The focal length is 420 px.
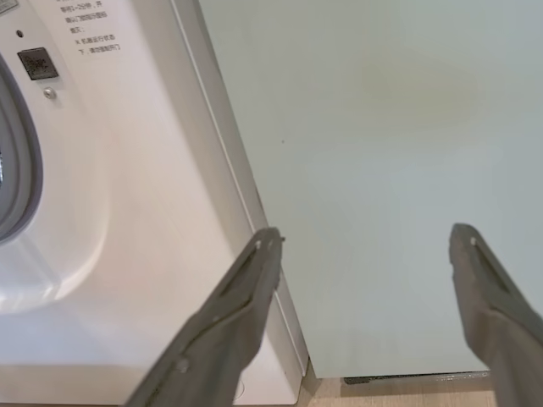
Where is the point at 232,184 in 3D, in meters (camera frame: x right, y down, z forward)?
(-0.031, -0.016, 0.357)

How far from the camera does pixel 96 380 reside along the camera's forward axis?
58.6 cm

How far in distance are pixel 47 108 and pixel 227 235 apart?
0.17 m

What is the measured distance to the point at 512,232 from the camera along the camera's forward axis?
326 mm

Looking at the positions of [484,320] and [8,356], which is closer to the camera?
[484,320]

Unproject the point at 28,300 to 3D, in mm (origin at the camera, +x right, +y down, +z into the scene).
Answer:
(-256, 104, 509)

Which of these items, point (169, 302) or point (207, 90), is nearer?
point (207, 90)

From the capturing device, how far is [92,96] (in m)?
0.31

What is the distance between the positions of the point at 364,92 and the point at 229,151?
11.8 cm

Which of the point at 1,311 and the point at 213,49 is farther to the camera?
the point at 1,311

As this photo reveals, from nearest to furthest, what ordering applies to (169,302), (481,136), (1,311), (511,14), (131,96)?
(511,14), (481,136), (131,96), (169,302), (1,311)

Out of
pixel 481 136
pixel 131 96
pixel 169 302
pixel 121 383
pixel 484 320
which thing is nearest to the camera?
pixel 484 320

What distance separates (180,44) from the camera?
28.6 centimetres

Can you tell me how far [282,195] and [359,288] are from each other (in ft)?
0.42

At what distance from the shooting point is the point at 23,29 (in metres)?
0.31

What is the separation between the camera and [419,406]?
527 millimetres

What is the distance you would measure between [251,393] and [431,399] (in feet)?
0.77

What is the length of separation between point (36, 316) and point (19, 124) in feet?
0.80

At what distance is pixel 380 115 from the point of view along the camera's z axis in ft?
0.93

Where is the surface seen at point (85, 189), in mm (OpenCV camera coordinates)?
(-157, -12, 396)

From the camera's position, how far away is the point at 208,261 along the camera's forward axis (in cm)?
40.1

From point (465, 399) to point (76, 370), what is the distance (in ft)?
1.62

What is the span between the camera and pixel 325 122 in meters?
0.30
